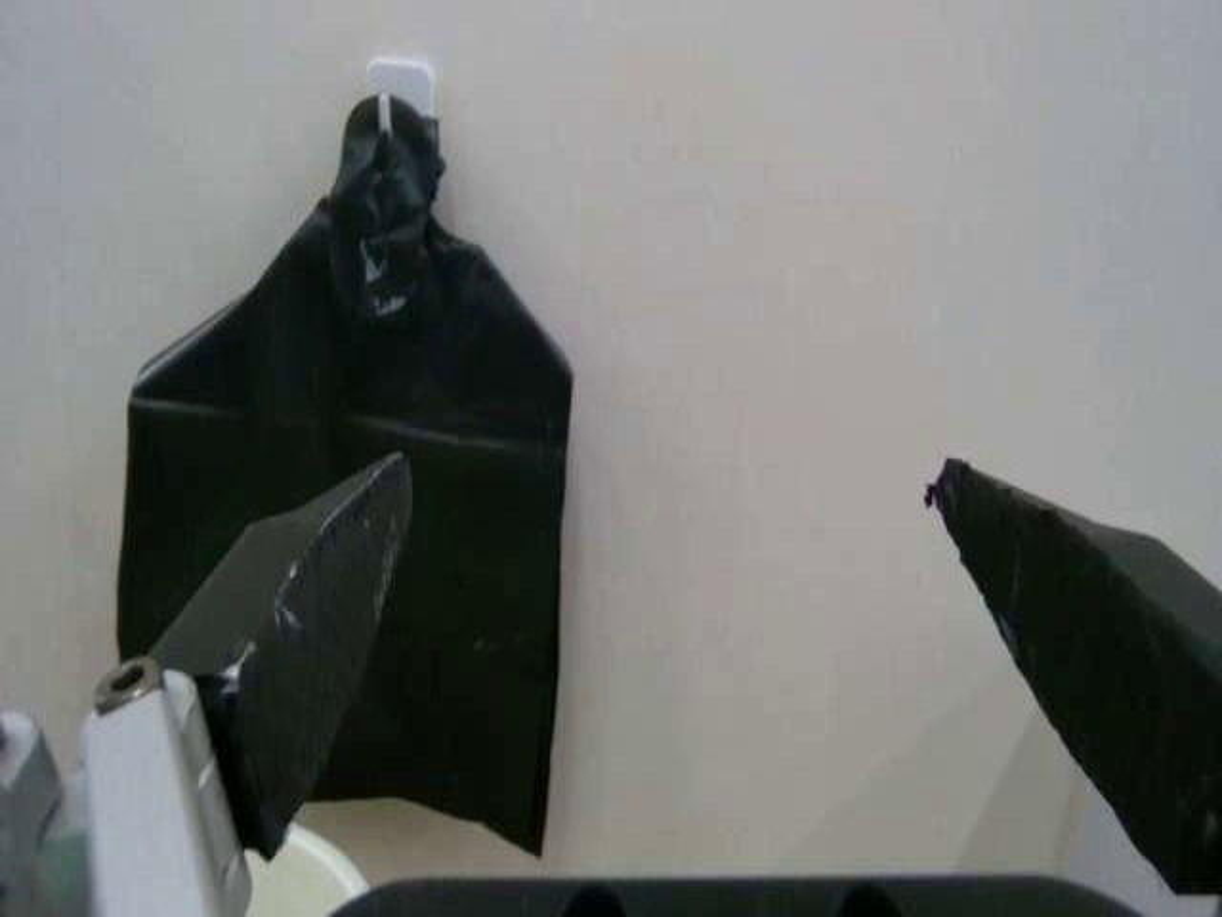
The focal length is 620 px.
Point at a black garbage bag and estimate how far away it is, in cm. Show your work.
Location: (379, 342)
Opposite edges: (128, 455), (564, 481)
Size in the image = sqrt((564 - 128)**2 + (481 - 455)**2) = 437 px
Real size ~ 29.8 cm
Distance from the camera = focal length * real size / size in the image = 620 * 29.8 / 437 = 42.3 cm
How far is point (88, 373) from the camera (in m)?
0.487
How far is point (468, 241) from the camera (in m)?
0.482
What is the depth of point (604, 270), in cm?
48.7
